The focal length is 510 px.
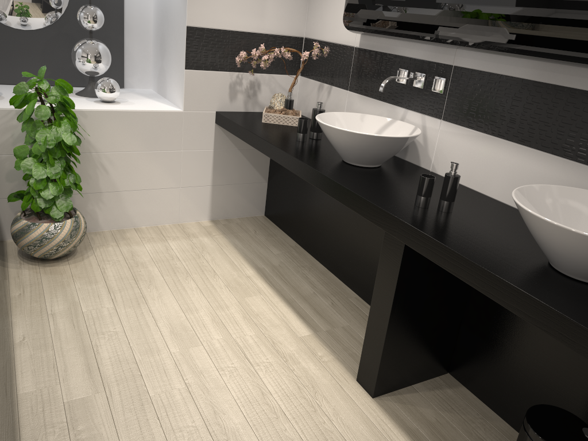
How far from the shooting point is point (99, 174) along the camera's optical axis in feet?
11.1

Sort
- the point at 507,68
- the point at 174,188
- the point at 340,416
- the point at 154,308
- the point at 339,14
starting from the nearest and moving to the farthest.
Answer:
the point at 340,416 < the point at 507,68 < the point at 154,308 < the point at 339,14 < the point at 174,188

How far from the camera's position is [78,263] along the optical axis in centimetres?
308

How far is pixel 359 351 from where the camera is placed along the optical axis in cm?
258

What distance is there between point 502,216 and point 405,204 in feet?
1.36

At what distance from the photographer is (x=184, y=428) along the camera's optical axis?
1.98 m

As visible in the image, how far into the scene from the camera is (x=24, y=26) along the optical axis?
357 cm

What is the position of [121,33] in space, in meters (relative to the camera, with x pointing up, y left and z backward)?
(1.31, 1.32, -3.90)

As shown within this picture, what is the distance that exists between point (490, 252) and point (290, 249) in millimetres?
1951

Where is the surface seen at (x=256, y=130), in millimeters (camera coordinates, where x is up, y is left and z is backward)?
(459, 233, -3197)

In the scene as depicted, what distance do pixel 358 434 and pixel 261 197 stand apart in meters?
2.31

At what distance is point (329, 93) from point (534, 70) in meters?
1.57

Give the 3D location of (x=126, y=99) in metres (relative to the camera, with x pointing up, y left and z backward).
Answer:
(0.75, 1.20, -3.65)

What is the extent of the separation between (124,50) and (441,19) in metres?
2.63

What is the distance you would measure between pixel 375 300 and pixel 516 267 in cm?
66

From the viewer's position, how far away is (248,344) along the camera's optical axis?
2.53m

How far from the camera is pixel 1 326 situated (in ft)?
8.00

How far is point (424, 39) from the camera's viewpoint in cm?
254

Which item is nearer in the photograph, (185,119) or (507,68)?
(507,68)

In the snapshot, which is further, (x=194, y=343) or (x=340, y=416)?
(x=194, y=343)

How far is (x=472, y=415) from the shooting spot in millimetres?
2235

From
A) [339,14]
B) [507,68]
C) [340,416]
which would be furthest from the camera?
[339,14]
